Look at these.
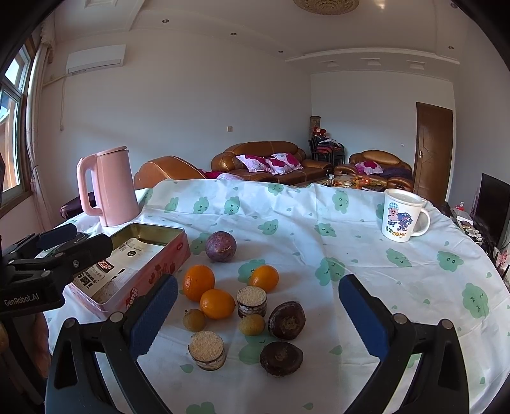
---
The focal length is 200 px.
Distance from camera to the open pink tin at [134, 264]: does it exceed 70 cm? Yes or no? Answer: no
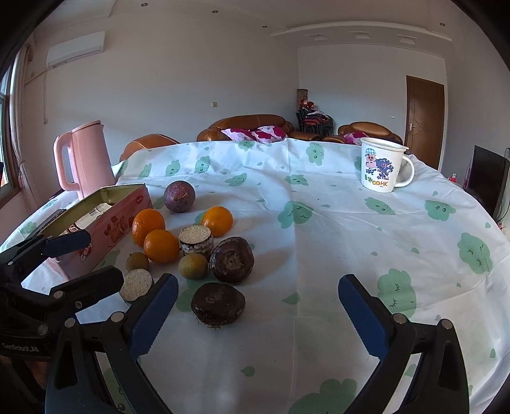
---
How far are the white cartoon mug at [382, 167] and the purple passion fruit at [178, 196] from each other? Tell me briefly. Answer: Straight line: 35.6 cm.
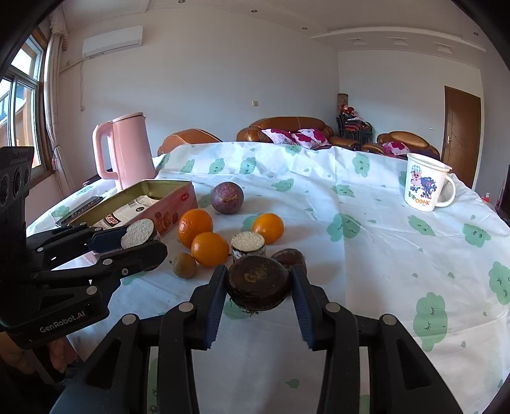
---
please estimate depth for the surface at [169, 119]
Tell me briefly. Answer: That's 209.7 cm.
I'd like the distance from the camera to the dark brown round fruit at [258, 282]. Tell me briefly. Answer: 10.1 cm from the camera.
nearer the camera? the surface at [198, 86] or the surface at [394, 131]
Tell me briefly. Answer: That would be the surface at [198, 86].
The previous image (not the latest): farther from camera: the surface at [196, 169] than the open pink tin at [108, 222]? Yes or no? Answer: yes
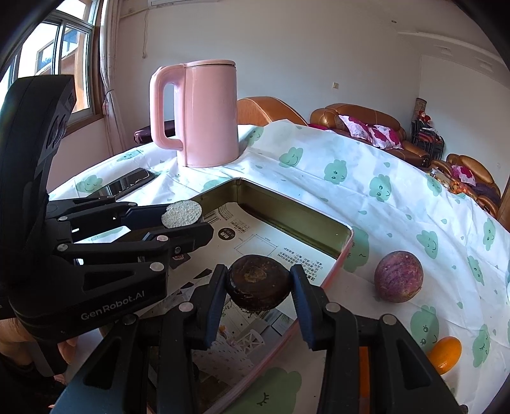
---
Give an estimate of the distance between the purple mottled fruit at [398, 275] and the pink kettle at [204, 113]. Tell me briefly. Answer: They're about 37.4 cm apart.
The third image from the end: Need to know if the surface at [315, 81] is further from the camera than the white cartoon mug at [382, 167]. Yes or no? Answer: yes
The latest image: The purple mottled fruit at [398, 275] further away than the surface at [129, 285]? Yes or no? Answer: yes
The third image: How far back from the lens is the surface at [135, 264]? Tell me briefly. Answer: Its depth is about 10.9 cm.
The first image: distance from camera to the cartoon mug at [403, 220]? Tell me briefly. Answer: Around 32.1 cm.
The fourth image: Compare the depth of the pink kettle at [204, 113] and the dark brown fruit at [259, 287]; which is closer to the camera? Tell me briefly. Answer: Pretty sure it's the dark brown fruit.
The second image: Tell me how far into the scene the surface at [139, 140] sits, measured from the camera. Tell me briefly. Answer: It's 130.7 cm away.
